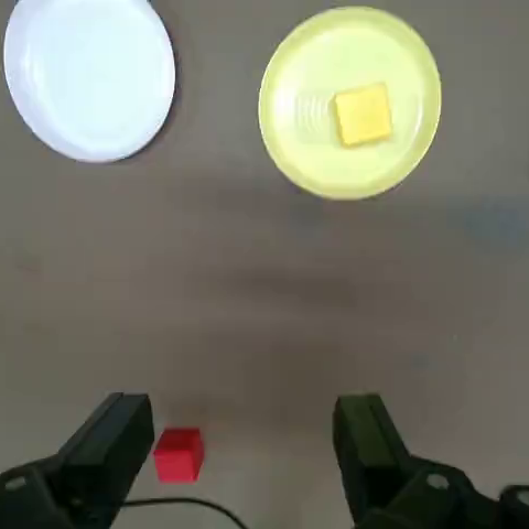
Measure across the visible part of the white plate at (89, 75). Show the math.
Real size ~ 18.4 cm
Edge pixels: (7, 81), (175, 81)
Size in pixels = 175 - 7 = 168 px
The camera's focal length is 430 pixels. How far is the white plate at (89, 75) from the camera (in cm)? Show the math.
Distance = focal length * real size / size in pixels = 430 * 18.4 / 168 = 47.1 cm
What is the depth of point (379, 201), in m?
0.474
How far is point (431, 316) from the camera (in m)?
0.507
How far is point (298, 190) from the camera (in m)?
0.478
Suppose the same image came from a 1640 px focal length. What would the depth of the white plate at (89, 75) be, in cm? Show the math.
Distance = focal length * real size / size in pixels = 1640 * 18.4 / 168 = 179.6 cm
